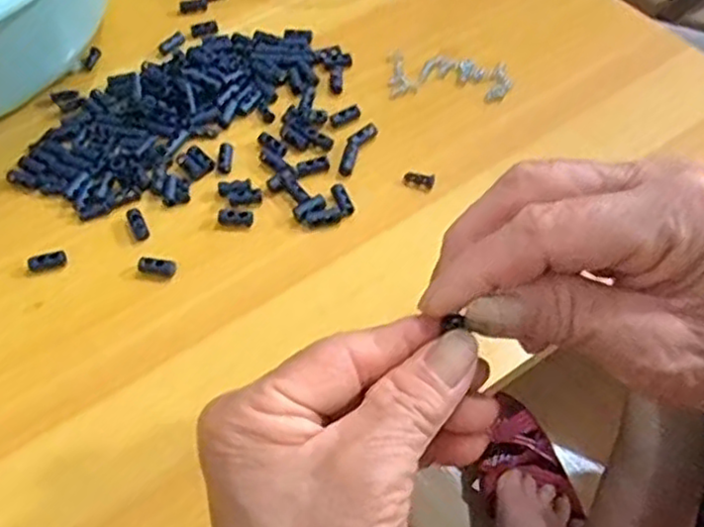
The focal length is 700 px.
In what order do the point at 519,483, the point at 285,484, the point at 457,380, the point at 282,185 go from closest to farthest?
the point at 285,484 < the point at 457,380 < the point at 282,185 < the point at 519,483

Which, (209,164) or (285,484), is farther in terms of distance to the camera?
(209,164)

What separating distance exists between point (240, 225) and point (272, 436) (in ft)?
0.614

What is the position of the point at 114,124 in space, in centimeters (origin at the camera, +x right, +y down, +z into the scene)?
(-14.1, -8.2, 41.5)

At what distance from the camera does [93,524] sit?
29.3cm

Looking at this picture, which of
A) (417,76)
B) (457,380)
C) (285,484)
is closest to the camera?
(285,484)

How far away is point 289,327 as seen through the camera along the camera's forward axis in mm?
343

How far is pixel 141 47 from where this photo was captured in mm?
460

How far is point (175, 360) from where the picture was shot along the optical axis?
0.332 meters

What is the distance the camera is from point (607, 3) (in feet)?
1.571

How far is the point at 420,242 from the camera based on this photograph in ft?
1.224

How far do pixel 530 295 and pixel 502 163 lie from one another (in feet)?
0.605

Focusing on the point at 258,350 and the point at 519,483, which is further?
the point at 519,483

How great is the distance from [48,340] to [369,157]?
19.6cm

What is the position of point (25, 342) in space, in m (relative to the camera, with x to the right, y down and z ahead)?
(-0.161, 0.039, 0.342)

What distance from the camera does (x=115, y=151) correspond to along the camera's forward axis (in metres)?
0.404

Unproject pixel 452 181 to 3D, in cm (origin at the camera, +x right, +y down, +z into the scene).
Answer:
(5.5, -4.5, 38.9)

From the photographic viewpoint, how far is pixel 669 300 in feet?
0.681

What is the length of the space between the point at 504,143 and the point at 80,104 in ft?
0.841

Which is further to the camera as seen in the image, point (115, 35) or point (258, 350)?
point (115, 35)

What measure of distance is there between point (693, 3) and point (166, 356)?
1.256 m

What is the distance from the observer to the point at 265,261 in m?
0.363

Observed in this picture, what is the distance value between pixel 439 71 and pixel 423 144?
0.064 m
